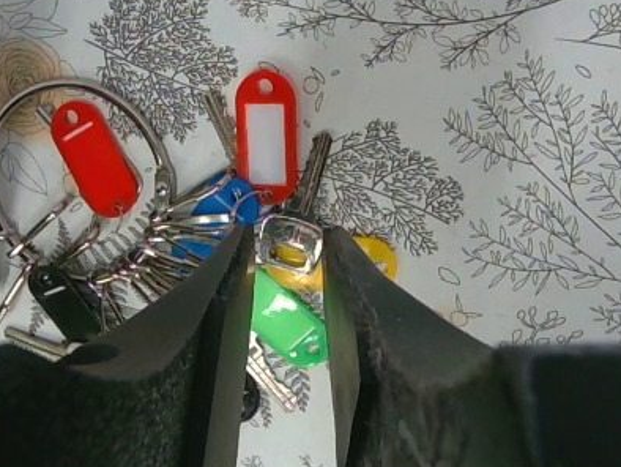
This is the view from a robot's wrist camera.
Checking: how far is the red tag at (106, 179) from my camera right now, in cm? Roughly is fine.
Somewhere near 24 centimeters.
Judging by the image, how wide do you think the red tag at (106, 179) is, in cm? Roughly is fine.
I'd put it at 2 centimeters.
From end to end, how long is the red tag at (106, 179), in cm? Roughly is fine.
Around 5 centimeters long.
